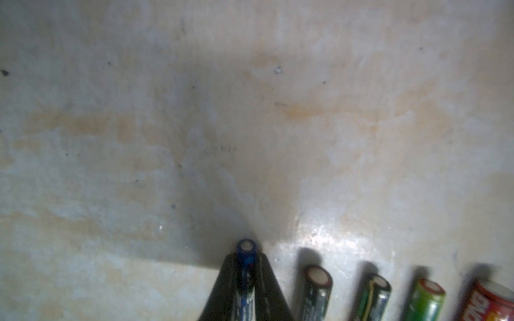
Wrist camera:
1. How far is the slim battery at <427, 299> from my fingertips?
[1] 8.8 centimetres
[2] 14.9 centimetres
[1] 8.8 centimetres
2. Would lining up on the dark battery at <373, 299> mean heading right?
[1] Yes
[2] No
[1] Yes
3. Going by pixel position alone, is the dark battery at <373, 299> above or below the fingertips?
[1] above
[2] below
[2] below
